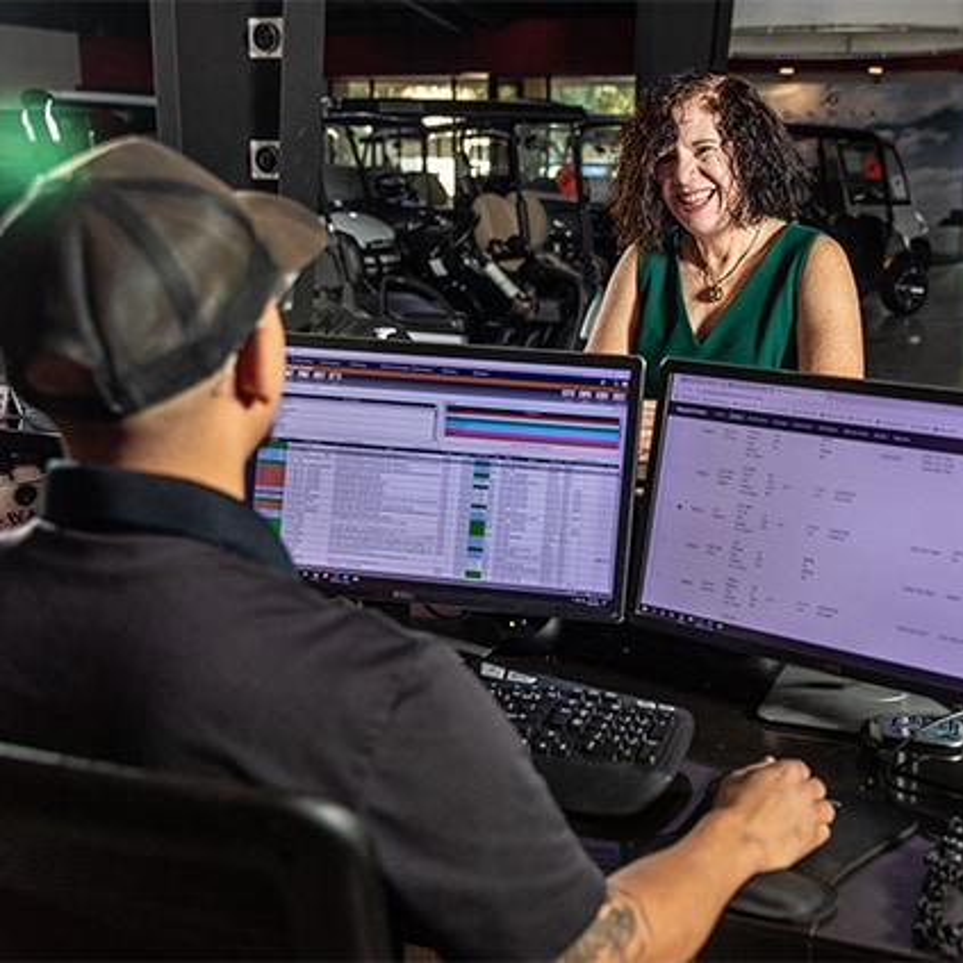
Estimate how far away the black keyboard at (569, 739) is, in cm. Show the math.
Opposite edges: (472, 667), (694, 721)
Physical span: about 25.1 cm
Span in pixels = sqrt((694 - 472)^2 + (721 - 667)^2) = 228 px
Focal length: about 1300 px
Distance = focal length * physical span / span in pixels = 1300 * 25.1 / 228 = 143.1 cm
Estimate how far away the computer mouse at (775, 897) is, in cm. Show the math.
Opposite edges: (737, 892), (835, 908)
Physical span: about 8.8 cm
Span in pixels = sqrt((835 - 737)^2 + (908 - 892)^2) = 99 px
Distance = focal length * physical span / span in pixels = 1300 * 8.8 / 99 = 115.6 cm
